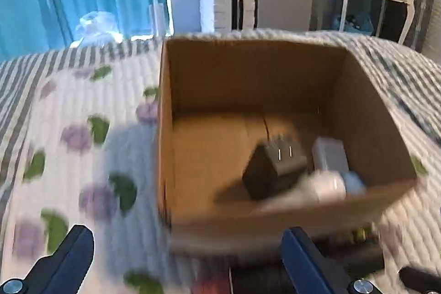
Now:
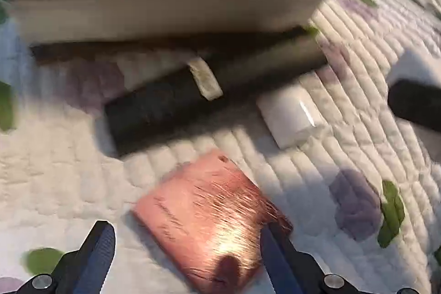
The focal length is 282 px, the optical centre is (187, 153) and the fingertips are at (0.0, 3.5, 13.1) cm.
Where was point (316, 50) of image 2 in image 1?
[379, 255]
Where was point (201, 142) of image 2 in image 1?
out of view
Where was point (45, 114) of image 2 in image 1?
out of view
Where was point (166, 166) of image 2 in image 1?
out of view
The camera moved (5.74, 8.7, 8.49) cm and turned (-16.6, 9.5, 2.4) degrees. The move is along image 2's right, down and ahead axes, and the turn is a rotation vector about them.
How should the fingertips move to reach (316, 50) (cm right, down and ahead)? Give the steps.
Same point in image 1: (379, 255)
Lens distortion: too large to triangulate
Depth by eye ≈ 16.0 cm
Right of the camera ≈ 8.3 cm
Down from the camera ≈ -6.7 cm
Offset = (right, down, depth) − fingertips = (8.3, -6.7, 16.0) − (0.0, 3.5, 13.1) = (8.3, -10.2, 2.9) cm
Is that point where the fingertips would close? no
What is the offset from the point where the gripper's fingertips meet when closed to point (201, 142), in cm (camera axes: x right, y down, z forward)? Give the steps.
Same point in image 1: out of view, so can't triangulate
Depth by eye ≈ 17.8 cm
Right of the camera = (x − centre x) × depth / focal length = (201 − 187) × 17.8 / 282 = 0.9 cm
Down from the camera = (y − centre y) × depth / focal length = (142 − 153) × 17.8 / 282 = -0.7 cm
Offset = (right, down, depth) − fingertips = (0.9, -0.7, 17.8) − (0.0, 3.5, 13.1) = (0.9, -4.2, 4.7) cm
Is that point where the fingertips would close? no
